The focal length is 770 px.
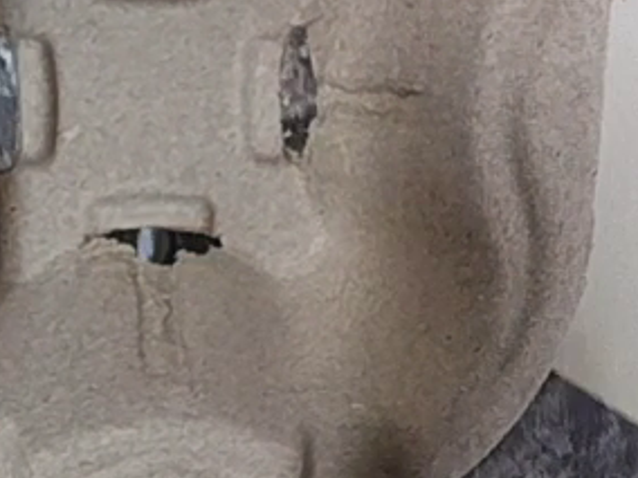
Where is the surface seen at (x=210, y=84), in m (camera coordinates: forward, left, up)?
(0.117, 0.017, 0.024)

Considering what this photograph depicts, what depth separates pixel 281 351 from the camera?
105mm

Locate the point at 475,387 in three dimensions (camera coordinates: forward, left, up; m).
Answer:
(0.097, -0.020, -0.019)

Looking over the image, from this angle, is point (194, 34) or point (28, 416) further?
point (194, 34)

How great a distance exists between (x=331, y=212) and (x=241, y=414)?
0.043 m

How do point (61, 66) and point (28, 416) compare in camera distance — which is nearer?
point (28, 416)

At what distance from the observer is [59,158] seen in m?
0.113

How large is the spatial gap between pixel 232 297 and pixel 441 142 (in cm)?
3.9

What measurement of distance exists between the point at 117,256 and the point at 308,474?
4.7 centimetres

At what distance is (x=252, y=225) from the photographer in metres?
0.123

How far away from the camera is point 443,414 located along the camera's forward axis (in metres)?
0.097

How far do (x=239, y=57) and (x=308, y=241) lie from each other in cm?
3.1

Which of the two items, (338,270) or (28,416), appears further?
(338,270)

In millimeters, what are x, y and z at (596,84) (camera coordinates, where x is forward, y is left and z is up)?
(89, -34, 18)

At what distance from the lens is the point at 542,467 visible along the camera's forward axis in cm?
23.2

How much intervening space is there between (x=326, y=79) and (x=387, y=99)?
0.015m

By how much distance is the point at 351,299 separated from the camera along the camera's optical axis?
4.50 inches

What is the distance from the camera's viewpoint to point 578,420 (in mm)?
232

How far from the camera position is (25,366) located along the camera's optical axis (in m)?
0.094

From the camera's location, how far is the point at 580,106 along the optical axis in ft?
0.292
